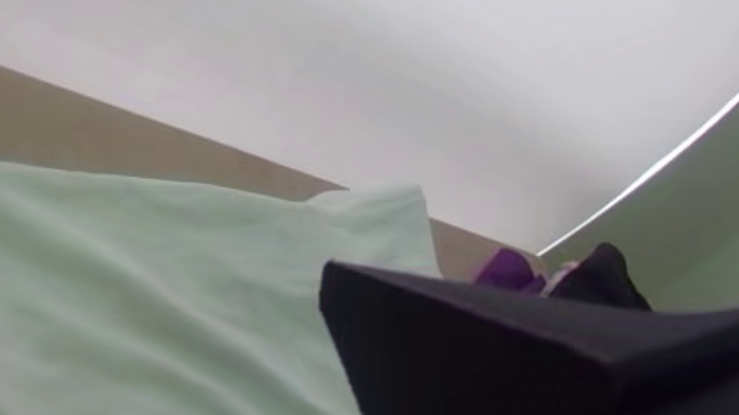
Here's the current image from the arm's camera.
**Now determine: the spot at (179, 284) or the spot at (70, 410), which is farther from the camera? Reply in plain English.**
the spot at (179, 284)

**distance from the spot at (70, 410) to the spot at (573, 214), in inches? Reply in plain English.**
My estimate is 43.1 inches.

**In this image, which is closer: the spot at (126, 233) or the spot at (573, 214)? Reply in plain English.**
It looks like the spot at (126, 233) is nearer.

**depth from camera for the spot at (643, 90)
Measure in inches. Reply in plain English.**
37.1 inches from the camera.

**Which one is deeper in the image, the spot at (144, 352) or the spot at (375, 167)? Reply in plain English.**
My answer is the spot at (375, 167).

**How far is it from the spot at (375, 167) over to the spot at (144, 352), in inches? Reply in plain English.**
Straight line: 21.1 inches.

